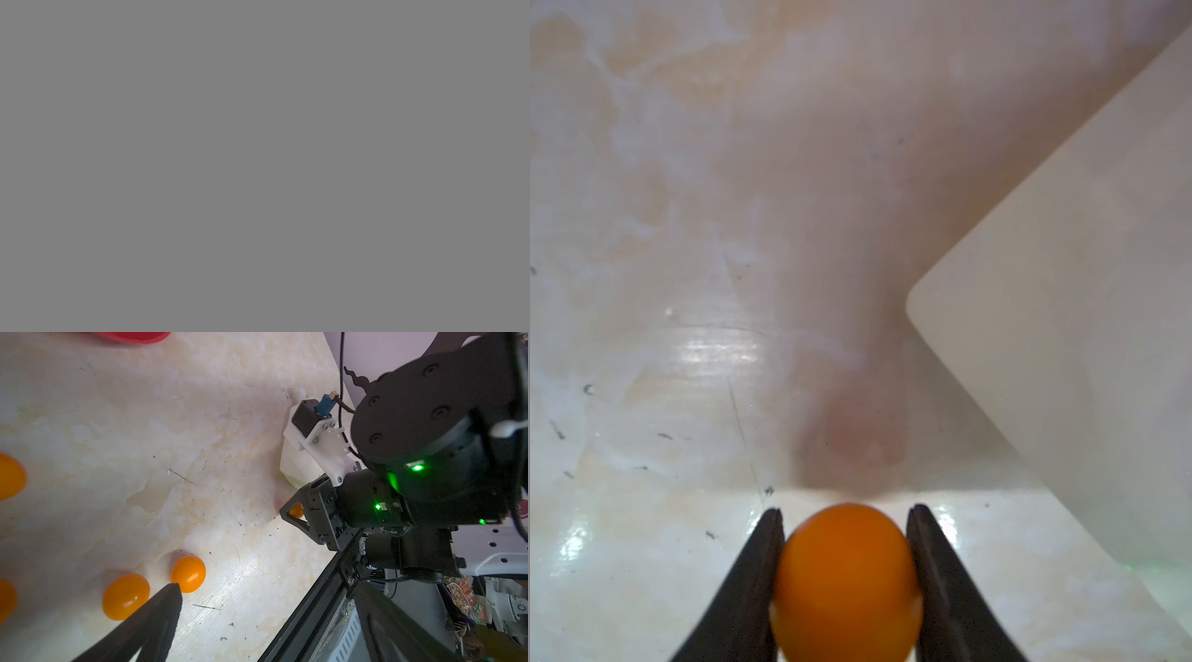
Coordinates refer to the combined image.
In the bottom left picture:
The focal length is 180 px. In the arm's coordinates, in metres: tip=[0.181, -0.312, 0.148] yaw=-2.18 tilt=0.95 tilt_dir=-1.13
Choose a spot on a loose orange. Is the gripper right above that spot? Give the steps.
Loose orange: at (188, 573)
Going straight down, the gripper lands at: (199, 575)
Gap right in the image ≈ -0.010 m
Gap up in the image ≈ 0.003 m
Image right, in the arm's axes = (cos(yaw), sin(yaw)) = (cos(-2.18), sin(-2.18)) = (-0.572, -0.820)
Image up, in the arm's axes = (-sin(yaw), cos(yaw)) = (0.820, -0.572)
Move = gap right × image right + gap up × image up = -0.010 × (-0.572, -0.820) + 0.003 × (0.820, -0.572) = (0.008, 0.006) m
New position = tip + move = (0.181, -0.312) + (0.008, 0.006) = (0.189, -0.306) m
Distance to move = √(0.008² + 0.006²) = 0.010 m
Lined up (within 0.02 m)? 0.010 < 0.02, so yes
